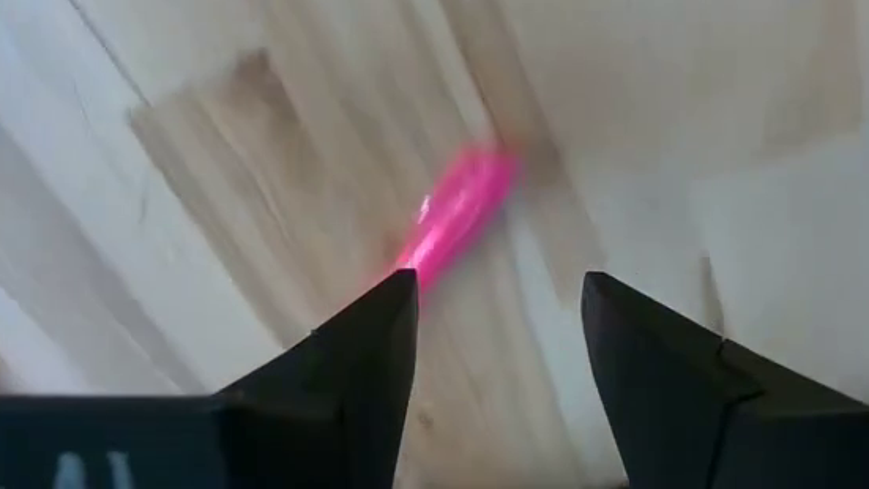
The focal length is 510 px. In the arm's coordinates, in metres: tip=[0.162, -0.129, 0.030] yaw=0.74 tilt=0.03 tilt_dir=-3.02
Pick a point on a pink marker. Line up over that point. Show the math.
Pink marker: at (456, 213)
Where the gripper would land: (502, 238)
Error right in the picture ≈ -0.013 m
Error up in the picture ≈ 0.008 m
Picture right, in the arm's axes = (cos(yaw), sin(yaw)) = (cos(0.74), sin(0.74)) = (0.738, 0.674)
Picture up, in the arm's axes = (-sin(yaw), cos(yaw)) = (-0.674, 0.738)
Move = error right × picture right + error up × picture up = -0.013 × (0.738, 0.674) + 0.008 × (-0.674, 0.738) = (-0.015, -0.003) m
Goal = tip + move = (0.162, -0.129) + (-0.015, -0.003) = (0.147, -0.132) m
Length of the move = √((-0.015)² + (-0.003)²) = 0.015 m
Already lined up (within 0.02 m)? 0.015 < 0.02, so yes
